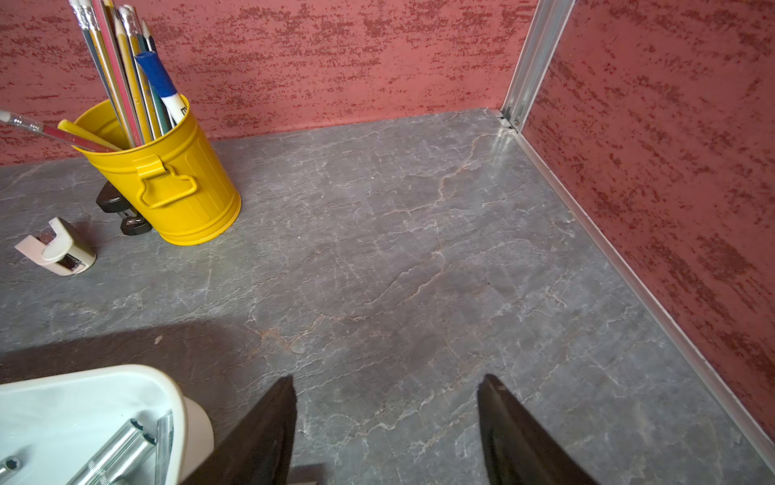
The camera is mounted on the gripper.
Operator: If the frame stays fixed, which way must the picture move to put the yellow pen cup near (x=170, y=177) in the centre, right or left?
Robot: right
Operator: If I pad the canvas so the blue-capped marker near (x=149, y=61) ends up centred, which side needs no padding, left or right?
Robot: right
